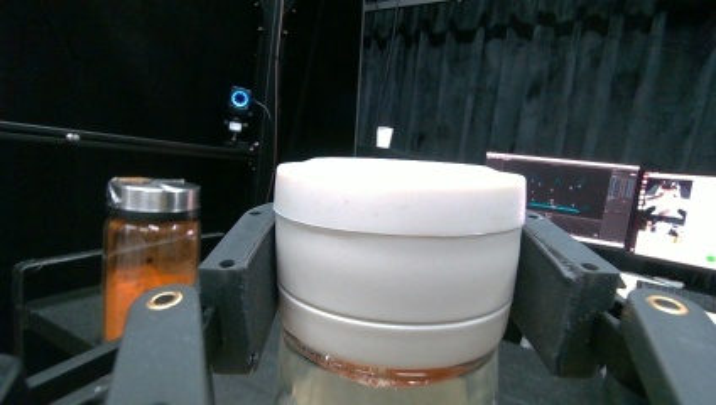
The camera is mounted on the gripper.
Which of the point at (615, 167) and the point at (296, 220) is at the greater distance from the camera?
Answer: point at (615, 167)
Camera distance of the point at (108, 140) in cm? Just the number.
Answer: 93.7
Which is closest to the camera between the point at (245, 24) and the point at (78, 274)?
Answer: point at (78, 274)
